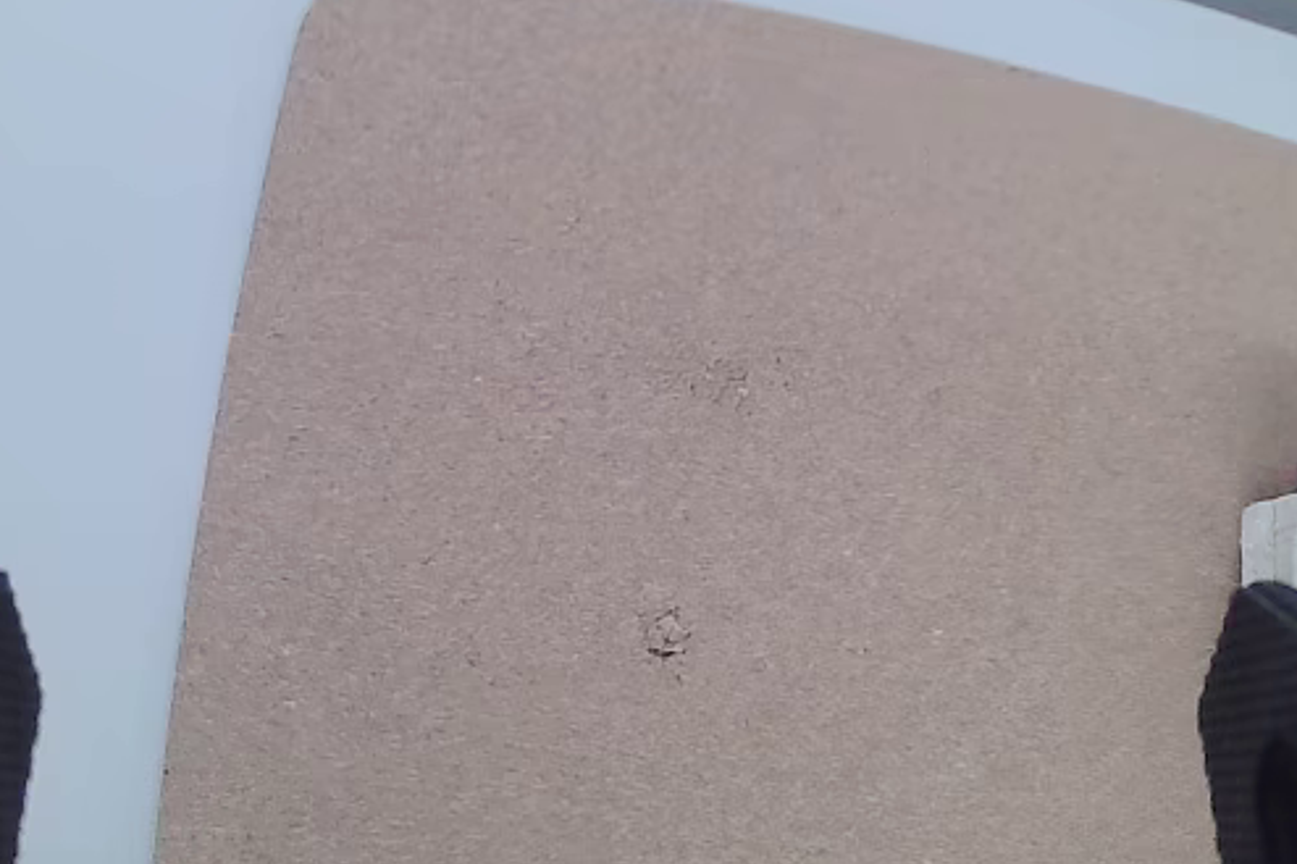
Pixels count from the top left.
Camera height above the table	35.7 cm
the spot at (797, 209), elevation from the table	0.0 cm
